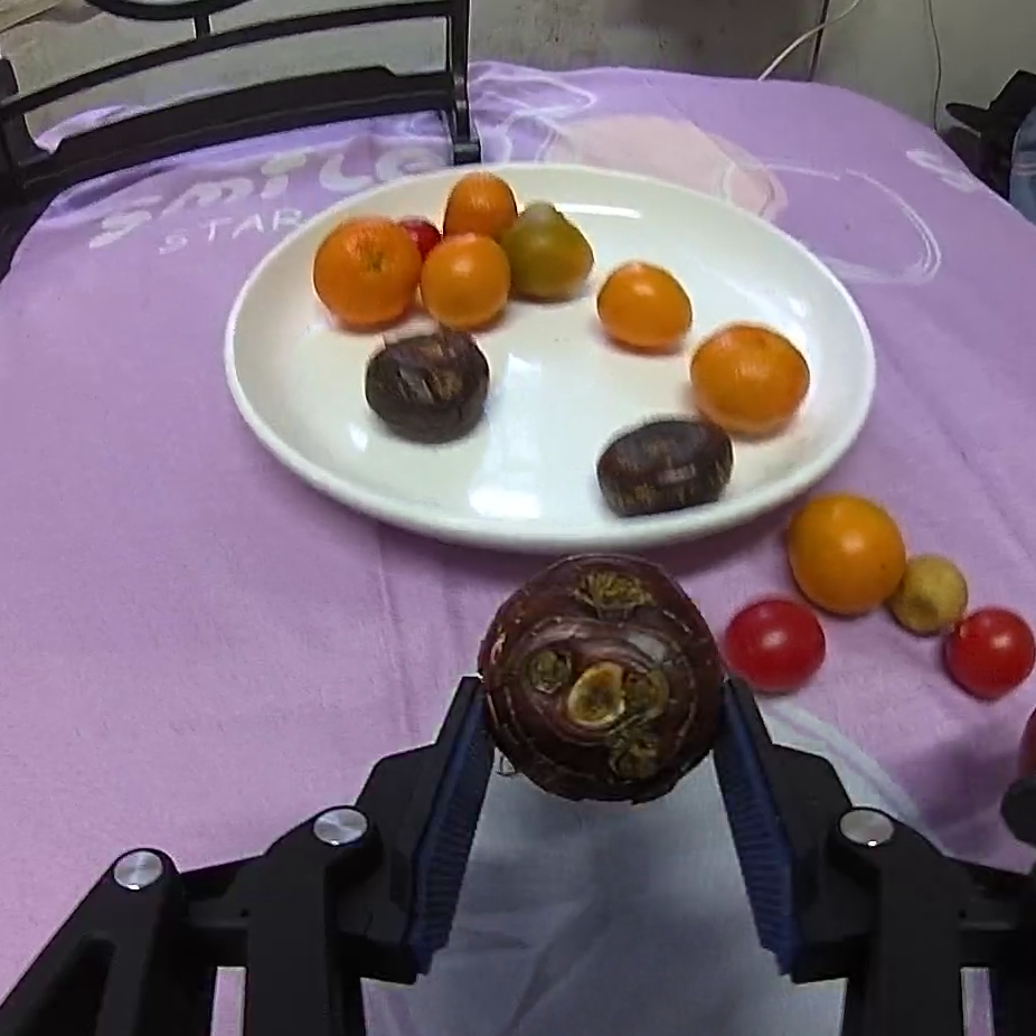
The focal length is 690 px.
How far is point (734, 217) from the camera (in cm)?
31.8
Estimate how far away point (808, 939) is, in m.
0.064
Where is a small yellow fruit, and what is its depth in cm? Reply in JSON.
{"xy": [931, 602], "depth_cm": 19.8}
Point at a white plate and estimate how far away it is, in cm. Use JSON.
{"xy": [514, 486], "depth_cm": 22.5}
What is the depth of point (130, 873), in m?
0.061
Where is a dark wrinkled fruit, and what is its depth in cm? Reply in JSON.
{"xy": [601, 668], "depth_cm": 10.5}
